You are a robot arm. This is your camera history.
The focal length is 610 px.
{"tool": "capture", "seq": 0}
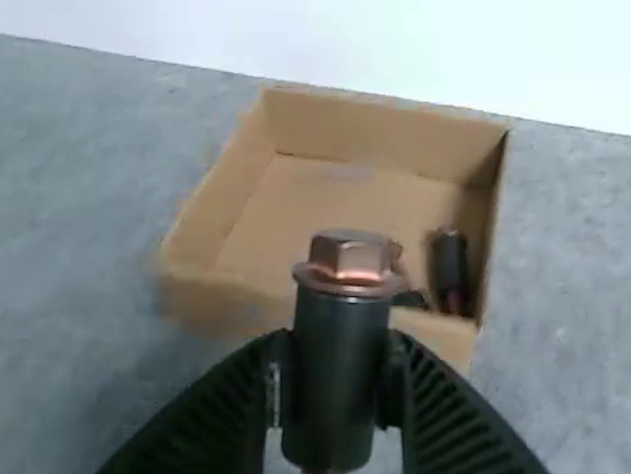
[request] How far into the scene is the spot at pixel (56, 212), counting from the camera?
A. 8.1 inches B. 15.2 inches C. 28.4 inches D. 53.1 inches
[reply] B
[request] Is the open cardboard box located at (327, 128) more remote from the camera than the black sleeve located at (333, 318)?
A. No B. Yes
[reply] B
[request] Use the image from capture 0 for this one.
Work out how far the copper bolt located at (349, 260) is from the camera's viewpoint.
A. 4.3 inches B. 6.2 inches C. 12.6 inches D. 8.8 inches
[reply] A
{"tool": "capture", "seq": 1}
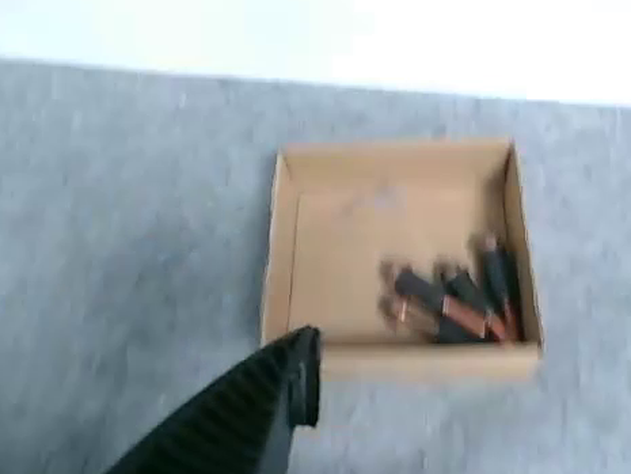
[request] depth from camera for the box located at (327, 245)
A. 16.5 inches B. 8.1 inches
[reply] A
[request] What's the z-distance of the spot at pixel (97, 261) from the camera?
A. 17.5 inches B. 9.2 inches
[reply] A
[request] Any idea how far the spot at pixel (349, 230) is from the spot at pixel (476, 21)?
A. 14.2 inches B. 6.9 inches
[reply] B
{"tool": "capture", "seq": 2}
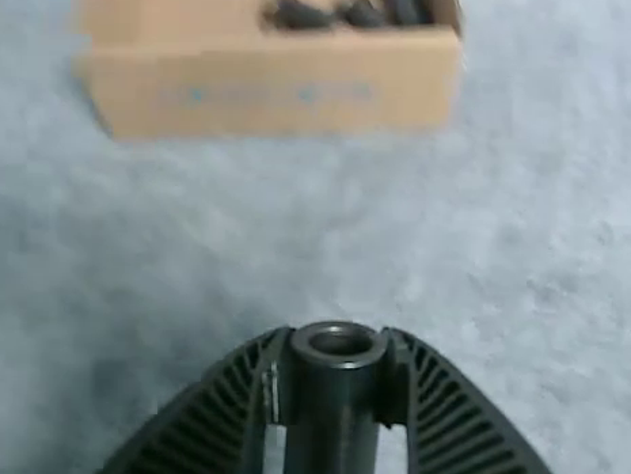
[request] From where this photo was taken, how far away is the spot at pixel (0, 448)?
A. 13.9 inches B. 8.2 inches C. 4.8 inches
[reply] B
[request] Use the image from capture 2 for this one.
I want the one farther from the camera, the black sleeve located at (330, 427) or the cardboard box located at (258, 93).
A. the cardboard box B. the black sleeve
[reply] A
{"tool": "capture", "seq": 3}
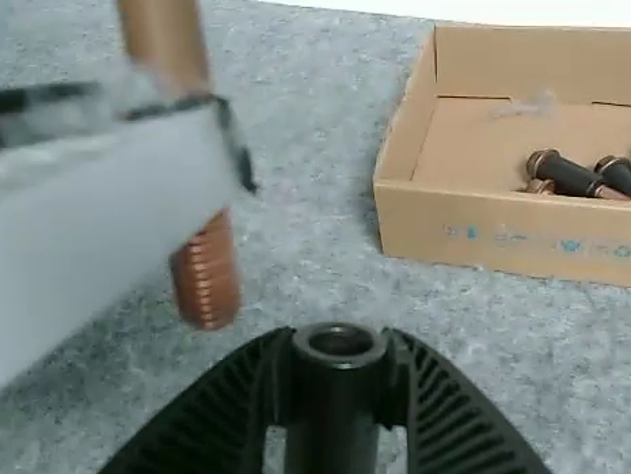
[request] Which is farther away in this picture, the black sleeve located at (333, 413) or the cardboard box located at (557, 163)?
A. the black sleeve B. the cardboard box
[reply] B
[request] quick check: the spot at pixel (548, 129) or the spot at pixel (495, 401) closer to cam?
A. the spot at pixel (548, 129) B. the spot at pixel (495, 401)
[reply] B
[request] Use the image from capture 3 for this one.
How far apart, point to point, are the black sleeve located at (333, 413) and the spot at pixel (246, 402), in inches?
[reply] 0.7 inches
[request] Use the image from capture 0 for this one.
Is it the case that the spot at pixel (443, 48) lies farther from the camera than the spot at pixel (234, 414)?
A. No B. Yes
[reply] B
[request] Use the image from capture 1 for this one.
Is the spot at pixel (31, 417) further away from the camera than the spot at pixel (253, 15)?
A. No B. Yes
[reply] A
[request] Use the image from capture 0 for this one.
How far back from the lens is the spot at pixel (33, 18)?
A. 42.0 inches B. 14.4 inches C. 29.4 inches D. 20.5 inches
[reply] D
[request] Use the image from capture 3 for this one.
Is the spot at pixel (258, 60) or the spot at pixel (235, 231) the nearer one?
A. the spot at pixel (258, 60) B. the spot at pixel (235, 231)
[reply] B
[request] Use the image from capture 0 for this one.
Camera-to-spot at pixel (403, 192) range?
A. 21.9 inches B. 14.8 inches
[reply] B
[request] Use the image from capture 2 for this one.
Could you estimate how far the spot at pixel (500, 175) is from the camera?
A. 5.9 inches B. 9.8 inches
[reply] B
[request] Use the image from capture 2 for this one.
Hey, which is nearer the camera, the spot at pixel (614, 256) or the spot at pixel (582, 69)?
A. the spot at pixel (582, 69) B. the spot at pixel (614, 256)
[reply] B
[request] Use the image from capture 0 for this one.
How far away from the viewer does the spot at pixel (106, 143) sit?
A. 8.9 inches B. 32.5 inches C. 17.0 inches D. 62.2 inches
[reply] C
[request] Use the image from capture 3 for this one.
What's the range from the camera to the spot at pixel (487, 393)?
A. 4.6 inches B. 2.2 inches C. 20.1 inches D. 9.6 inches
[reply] D
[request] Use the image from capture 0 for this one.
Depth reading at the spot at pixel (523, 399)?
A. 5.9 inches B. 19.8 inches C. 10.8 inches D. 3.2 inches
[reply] C
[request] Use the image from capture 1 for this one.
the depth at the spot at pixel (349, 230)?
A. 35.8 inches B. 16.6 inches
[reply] B
